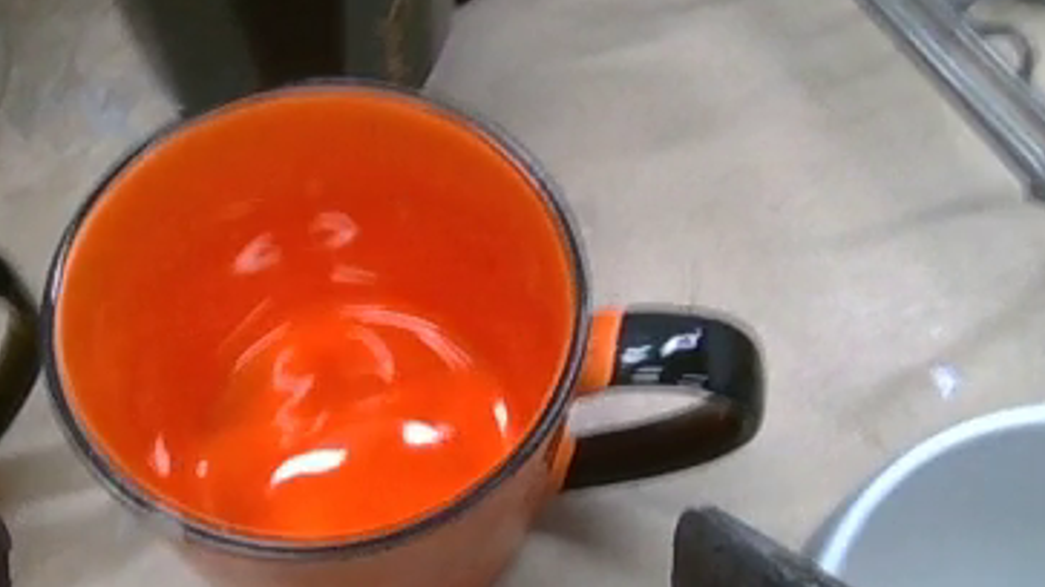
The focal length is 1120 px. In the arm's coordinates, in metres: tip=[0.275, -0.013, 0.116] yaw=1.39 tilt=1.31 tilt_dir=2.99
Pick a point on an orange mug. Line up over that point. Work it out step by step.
Orange mug: at (323, 332)
Where the gripper would land: (354, 582)
Gap right in the image ~ -0.015 m
Gap up in the image ~ 0.077 m
Image right, in the arm's axes = (cos(yaw), sin(yaw)) = (cos(1.39), sin(1.39)) = (0.180, 0.984)
Image up, in the arm's axes = (-sin(yaw), cos(yaw)) = (-0.984, 0.180)
Move = gap right * image right + gap up * image up = -0.015 * (0.180, 0.984) + 0.077 * (-0.984, 0.180) = (-0.078, -0.001) m
Goal = tip + move = (0.275, -0.013) + (-0.078, -0.001) = (0.197, -0.014) m
Distance to move = sqrt((-0.078)**2 + (-0.001)**2) = 0.078 m
Lined up before moving (within 0.02 m)? 0.078 >= 0.02, so no
